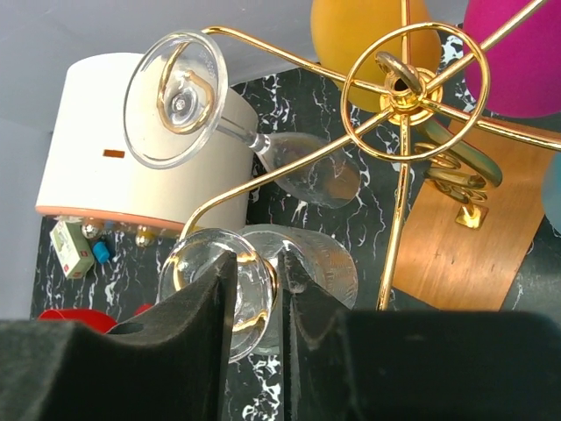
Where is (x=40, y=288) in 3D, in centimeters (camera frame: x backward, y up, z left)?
(-80.1, -16.7, 51.6)

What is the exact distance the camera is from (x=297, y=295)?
0.312 ft

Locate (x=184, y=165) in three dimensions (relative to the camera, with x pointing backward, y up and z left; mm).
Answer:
(-382, 45, 97)

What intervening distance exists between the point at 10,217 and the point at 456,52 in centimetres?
90.1

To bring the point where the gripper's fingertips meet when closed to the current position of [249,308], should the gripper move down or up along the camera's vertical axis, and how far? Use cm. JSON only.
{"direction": "down", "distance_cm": 1.9}

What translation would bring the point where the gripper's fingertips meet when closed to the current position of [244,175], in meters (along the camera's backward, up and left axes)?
(-0.320, 0.062, 0.035)

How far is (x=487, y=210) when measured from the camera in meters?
0.397

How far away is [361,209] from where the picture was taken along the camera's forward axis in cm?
48.6

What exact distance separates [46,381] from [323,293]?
7.3 centimetres

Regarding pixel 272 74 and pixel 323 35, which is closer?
pixel 323 35

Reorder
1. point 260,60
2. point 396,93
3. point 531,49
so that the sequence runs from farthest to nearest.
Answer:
point 260,60 > point 531,49 > point 396,93

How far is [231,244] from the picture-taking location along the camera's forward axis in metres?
0.158

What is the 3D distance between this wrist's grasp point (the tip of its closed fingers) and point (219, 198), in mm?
38

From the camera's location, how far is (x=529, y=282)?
38.5cm

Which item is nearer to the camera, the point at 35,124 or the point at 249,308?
the point at 249,308

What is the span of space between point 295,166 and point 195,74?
0.068 m

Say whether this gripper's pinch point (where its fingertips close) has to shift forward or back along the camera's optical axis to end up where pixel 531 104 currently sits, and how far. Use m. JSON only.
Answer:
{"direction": "forward", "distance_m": 0.088}

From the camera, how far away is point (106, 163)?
1.193 ft

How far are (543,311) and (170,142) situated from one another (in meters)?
0.394

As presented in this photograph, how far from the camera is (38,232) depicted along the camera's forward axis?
0.852 meters

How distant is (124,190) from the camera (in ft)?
1.171

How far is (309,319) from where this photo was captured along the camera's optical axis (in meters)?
0.078

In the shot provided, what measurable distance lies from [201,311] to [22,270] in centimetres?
93.2

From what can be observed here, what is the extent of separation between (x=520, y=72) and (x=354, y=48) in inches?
3.80

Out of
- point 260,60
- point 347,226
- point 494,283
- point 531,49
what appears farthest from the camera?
point 260,60

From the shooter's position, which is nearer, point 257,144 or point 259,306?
point 259,306

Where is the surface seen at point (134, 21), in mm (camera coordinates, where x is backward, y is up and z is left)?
(-515, 258, 200)
